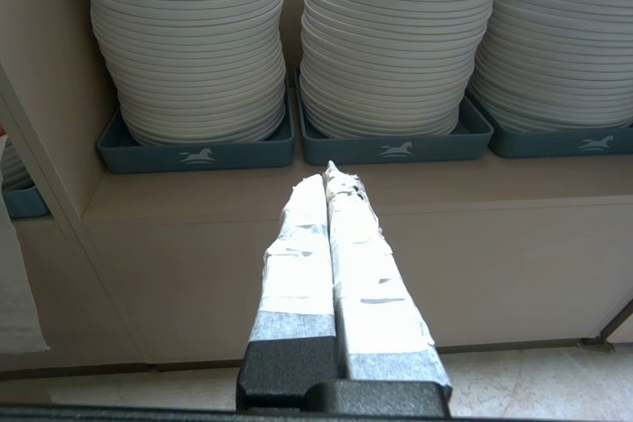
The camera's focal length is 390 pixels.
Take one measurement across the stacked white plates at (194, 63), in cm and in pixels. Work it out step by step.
Physical size ~ 22.1 cm
Opposite edges: (106, 65), (284, 61)
Size in pixels = sqrt((284 - 106)**2 + (65 - 61)**2) = 178 px
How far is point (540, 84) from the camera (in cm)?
50.3
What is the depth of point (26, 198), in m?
0.435
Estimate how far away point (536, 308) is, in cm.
63.1
